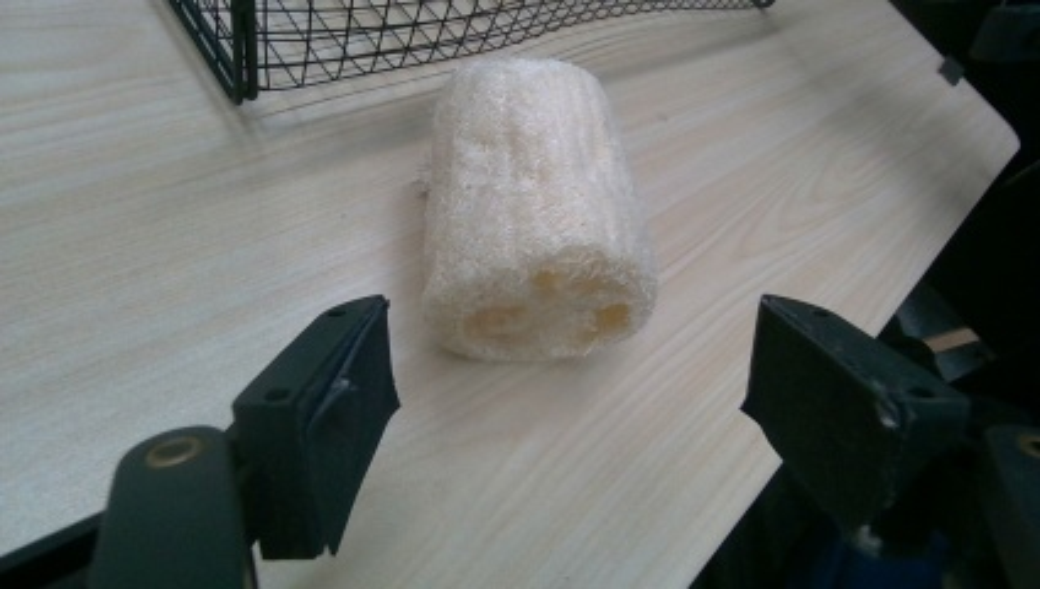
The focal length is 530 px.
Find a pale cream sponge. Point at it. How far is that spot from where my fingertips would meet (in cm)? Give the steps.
Where the fingertips would meet: pixel (565, 330), depth: about 11.4 cm
Pale cream sponge: pixel (540, 293), depth: about 13.4 cm
Ahead = object depth - fingertip depth = 13.4 - 11.4 = 2.0 cm
Right of the fingertips: about -0.4 cm
Down from the fingertips: about -0.8 cm
Total distance = sqrt(ahead^2 + right^2 + down^2) = sqrt(2.0^2 + (-0.4)^2 + (-0.8)^2) = 2.2 cm
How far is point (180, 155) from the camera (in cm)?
16.4
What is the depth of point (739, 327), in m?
0.226
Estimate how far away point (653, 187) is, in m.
0.245
